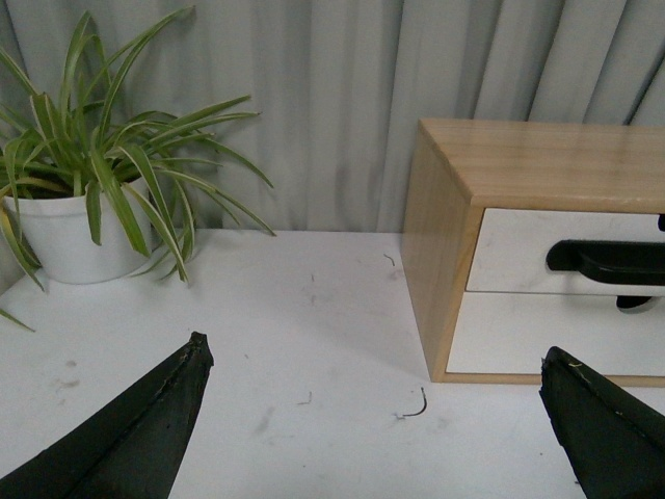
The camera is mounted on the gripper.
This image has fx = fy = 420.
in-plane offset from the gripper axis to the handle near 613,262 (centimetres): 21.3 right, 9.7 down
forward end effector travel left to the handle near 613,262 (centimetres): 20.0
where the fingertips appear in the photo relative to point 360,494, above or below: above
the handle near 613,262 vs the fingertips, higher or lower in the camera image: higher
